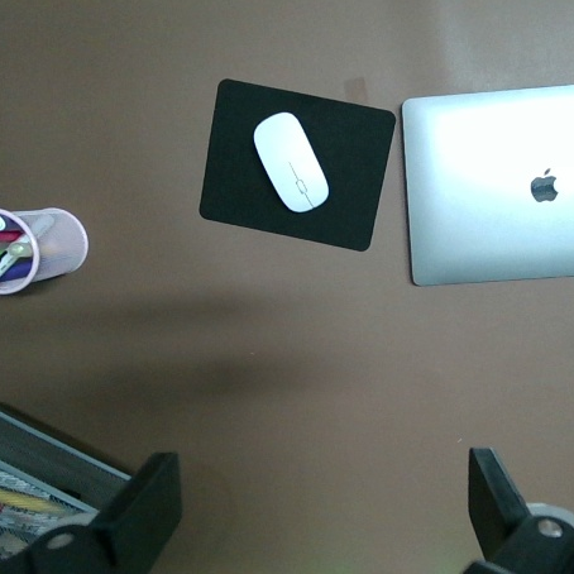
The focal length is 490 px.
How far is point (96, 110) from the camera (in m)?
0.567
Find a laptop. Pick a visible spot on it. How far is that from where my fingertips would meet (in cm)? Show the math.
Where the fingertips would meet: at (327, 461), depth ≈ 16.4 cm
Laptop: at (540, 182), depth ≈ 54.6 cm
Ahead = object depth - fingertip depth = 54.6 - 16.4 = 38.2 cm
Right of the fingertips ≈ 21.4 cm
Down from the fingertips ≈ -16.7 cm
Total distance = sqrt(ahead^2 + right^2 + down^2) = sqrt(38.2^2 + 21.4^2 + (-16.7)^2) = 46.9 cm
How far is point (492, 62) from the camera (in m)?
0.535
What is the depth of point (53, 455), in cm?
60.2
